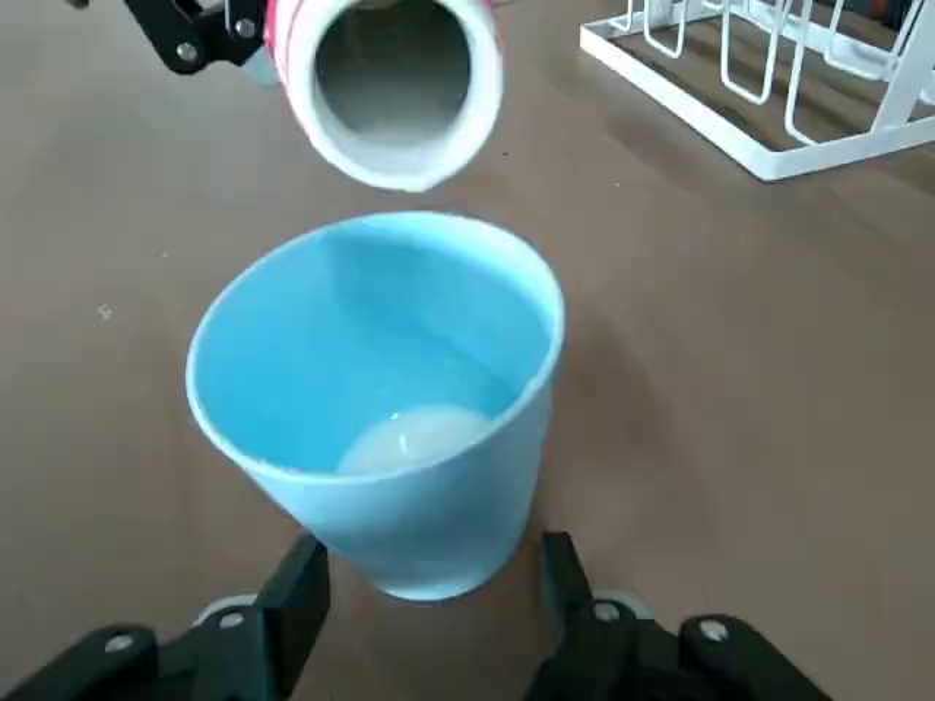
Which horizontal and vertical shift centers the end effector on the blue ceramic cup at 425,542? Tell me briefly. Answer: Approximately 0 millimetres to the left and 21 millimetres up.
